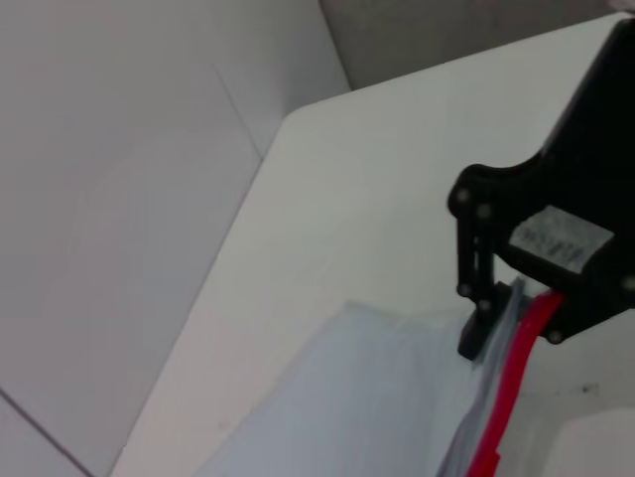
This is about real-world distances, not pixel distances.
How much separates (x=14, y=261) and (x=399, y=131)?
13.01 inches

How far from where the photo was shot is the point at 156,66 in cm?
49.8

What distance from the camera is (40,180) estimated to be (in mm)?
395

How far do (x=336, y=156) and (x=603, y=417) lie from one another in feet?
1.134

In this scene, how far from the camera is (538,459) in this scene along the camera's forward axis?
0.285 meters

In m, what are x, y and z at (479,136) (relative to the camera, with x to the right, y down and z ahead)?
(0.133, -0.083, 0.480)

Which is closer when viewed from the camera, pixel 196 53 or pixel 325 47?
pixel 196 53

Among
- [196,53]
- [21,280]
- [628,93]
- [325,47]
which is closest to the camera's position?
[628,93]

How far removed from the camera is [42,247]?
394mm

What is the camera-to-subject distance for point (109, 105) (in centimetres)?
45.1

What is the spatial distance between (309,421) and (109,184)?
0.225m

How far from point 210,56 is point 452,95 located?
0.741 ft

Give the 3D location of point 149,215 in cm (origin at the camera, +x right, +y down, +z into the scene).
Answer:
(-12.8, -2.1, 48.1)

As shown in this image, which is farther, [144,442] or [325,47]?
[325,47]

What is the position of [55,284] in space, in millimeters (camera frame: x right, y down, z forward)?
(-168, 29, 401)

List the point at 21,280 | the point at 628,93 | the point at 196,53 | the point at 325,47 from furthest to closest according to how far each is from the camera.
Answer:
the point at 325,47, the point at 196,53, the point at 21,280, the point at 628,93

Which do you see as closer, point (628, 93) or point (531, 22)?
point (628, 93)

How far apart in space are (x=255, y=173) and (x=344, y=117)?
0.107 meters

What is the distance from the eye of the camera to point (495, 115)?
49.0 centimetres

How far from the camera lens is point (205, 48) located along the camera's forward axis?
1.838ft

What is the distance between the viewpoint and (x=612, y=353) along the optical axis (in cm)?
30.4

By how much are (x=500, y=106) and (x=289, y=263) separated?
0.214 metres

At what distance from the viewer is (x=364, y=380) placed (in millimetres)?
367
